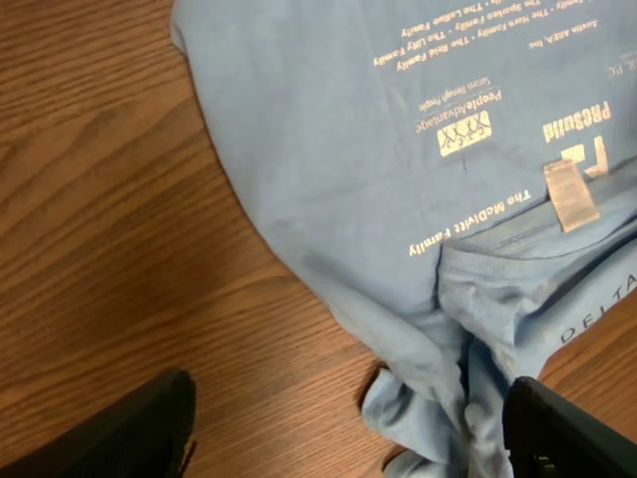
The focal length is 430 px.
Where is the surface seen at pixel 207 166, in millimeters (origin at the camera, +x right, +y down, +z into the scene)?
(-65, -43, 263)

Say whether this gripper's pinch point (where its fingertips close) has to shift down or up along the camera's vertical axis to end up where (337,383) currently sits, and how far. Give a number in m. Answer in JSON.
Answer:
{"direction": "down", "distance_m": 0.065}

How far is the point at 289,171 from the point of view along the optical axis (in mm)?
269

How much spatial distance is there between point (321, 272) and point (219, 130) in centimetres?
10.7

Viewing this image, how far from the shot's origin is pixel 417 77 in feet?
0.893

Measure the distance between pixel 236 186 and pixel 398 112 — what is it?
0.369ft

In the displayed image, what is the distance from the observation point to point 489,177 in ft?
0.952

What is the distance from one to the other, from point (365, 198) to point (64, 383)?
0.215 m

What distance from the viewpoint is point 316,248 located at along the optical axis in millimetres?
280

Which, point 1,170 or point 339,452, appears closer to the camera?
point 1,170

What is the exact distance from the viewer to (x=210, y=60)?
25.2 centimetres

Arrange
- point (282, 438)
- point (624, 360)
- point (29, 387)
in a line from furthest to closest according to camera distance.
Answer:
1. point (624, 360)
2. point (282, 438)
3. point (29, 387)

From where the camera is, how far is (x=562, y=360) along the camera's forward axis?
325mm

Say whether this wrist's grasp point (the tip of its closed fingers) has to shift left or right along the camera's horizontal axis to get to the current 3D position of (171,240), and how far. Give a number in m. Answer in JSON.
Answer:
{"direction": "left", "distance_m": 0.094}

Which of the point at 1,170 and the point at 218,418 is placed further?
the point at 218,418

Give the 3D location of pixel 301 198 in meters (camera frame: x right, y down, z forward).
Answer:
(-0.010, -0.025, 0.273)

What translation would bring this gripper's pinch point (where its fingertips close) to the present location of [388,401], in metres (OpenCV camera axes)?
(0.043, 0.081, 0.207)

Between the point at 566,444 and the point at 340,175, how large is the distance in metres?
0.222

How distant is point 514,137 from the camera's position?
28.8 cm

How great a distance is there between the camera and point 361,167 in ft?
0.906

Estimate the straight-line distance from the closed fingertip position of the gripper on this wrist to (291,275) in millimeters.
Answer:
187

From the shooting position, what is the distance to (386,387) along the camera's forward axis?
0.301 meters

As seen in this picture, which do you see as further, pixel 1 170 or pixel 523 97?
pixel 523 97

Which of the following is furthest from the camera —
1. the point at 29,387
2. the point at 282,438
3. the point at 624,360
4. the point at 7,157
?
the point at 624,360

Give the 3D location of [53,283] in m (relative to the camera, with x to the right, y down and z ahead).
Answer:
(-0.152, 0.026, 0.260)

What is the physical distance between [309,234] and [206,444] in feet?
0.507
